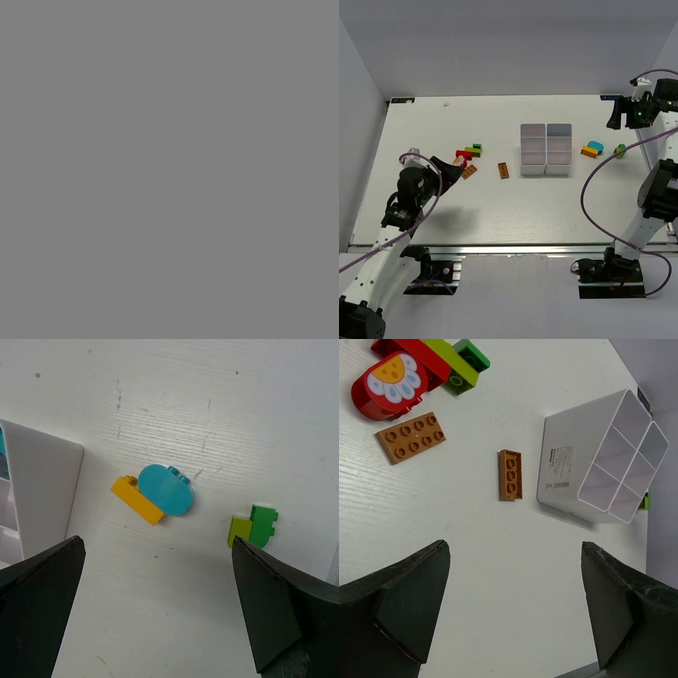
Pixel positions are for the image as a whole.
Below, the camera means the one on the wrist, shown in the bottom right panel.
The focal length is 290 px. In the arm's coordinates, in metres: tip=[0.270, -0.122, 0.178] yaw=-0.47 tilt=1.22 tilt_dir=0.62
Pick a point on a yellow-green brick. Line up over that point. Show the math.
Yellow-green brick: pixel (446, 357)
Going straight down, the gripper lands at: (375, 546)
Offset right in the picture ≈ 0.041 m
Offset up in the picture ≈ 0.186 m
Picture right, in the arm's axes = (cos(yaw), sin(yaw)) = (cos(-0.47), sin(-0.47)) = (0.892, -0.453)
Picture up, in the arm's axes = (-sin(yaw), cos(yaw)) = (0.453, 0.892)
Move = offset right · picture right + offset up · picture up = 0.041 · (0.892, -0.453) + 0.186 · (0.453, 0.892) = (0.121, 0.147) m
New position = tip + move = (0.270, -0.122) + (0.121, 0.147) = (0.391, 0.025) m
Length of the move = √(0.121² + 0.147²) = 0.190 m
Lined up before moving (within 0.02 m)? 0.190 ≥ 0.02, so no
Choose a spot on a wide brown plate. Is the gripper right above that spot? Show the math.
Wide brown plate: pixel (411, 437)
Going straight down, the gripper lands at: (375, 546)
Offset right in the picture ≈ 0.023 m
Offset up in the picture ≈ 0.105 m
Picture right, in the arm's axes = (cos(yaw), sin(yaw)) = (cos(-0.47), sin(-0.47)) = (0.892, -0.453)
Picture up, in the arm's axes = (-sin(yaw), cos(yaw)) = (0.453, 0.892)
Move = offset right · picture right + offset up · picture up = 0.023 · (0.892, -0.453) + 0.105 · (0.453, 0.892) = (0.068, 0.083) m
New position = tip + move = (0.270, -0.122) + (0.068, 0.083) = (0.338, -0.039) m
Length of the move = √(0.068² + 0.083²) = 0.107 m
Lined up (within 0.02 m)? 0.107 ≥ 0.02, so no
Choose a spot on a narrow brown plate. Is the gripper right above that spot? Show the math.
Narrow brown plate: pixel (510, 475)
Going straight down, the gripper lands at: (375, 546)
Offset right in the picture ≈ 0.160 m
Offset up in the picture ≈ 0.092 m
Picture right, in the arm's axes = (cos(yaw), sin(yaw)) = (cos(-0.47), sin(-0.47)) = (0.892, -0.453)
Picture up, in the arm's axes = (-sin(yaw), cos(yaw)) = (0.453, 0.892)
Move = offset right · picture right + offset up · picture up = 0.160 · (0.892, -0.453) + 0.092 · (0.453, 0.892) = (0.184, 0.010) m
New position = tip + move = (0.270, -0.122) + (0.184, 0.010) = (0.454, -0.112) m
Length of the move = √(0.184² + 0.010²) = 0.184 m
Lined up (within 0.02 m)? 0.184 ≥ 0.02, so no
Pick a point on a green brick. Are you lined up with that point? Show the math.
Green brick: pixel (472, 353)
Going straight down, the gripper lands at: (375, 546)
Offset right in the picture ≈ 0.065 m
Offset up in the picture ≈ 0.198 m
Picture right, in the arm's axes = (cos(yaw), sin(yaw)) = (cos(-0.47), sin(-0.47)) = (0.892, -0.453)
Picture up, in the arm's axes = (-sin(yaw), cos(yaw)) = (0.453, 0.892)
Move = offset right · picture right + offset up · picture up = 0.065 · (0.892, -0.453) + 0.198 · (0.453, 0.892) = (0.148, 0.147) m
New position = tip + move = (0.270, -0.122) + (0.148, 0.147) = (0.418, 0.025) m
Length of the move = √(0.148² + 0.147²) = 0.209 m
Lined up (within 0.02 m)? 0.209 ≥ 0.02, so no
